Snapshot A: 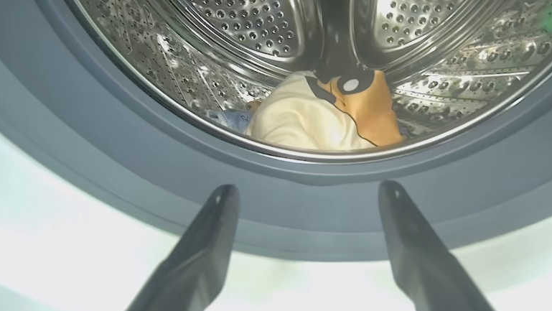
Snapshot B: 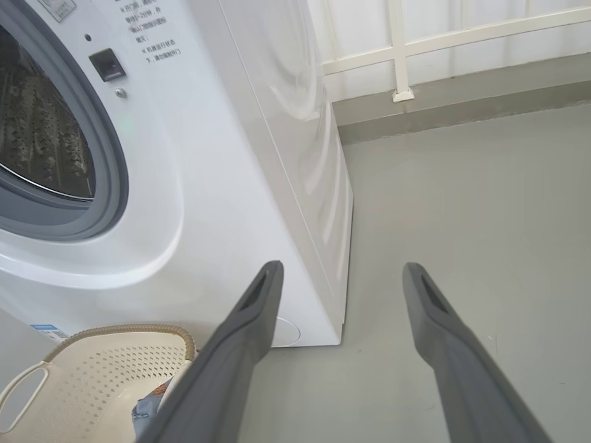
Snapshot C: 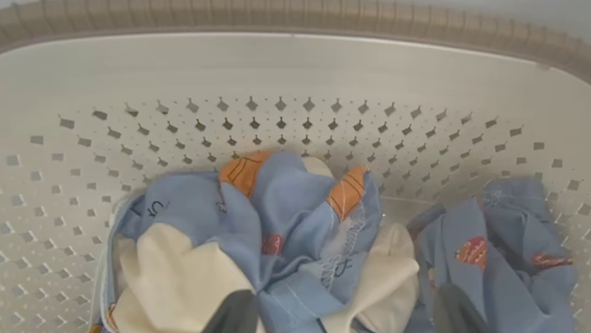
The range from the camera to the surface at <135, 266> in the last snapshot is 225mm.
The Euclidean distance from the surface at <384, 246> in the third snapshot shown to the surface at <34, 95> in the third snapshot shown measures 149mm.
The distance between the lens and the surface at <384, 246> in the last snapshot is 202mm.
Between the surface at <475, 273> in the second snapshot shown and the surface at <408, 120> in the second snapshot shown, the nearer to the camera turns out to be the surface at <475, 273> in the second snapshot shown.
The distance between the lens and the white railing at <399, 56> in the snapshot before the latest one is 924mm.
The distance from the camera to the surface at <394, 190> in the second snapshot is 771mm.
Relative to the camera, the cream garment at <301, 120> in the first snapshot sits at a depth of 312mm.
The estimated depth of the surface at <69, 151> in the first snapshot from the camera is 163mm.
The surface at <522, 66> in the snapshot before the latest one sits 941mm from the camera.
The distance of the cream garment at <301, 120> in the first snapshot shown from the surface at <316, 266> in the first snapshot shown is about 135mm.
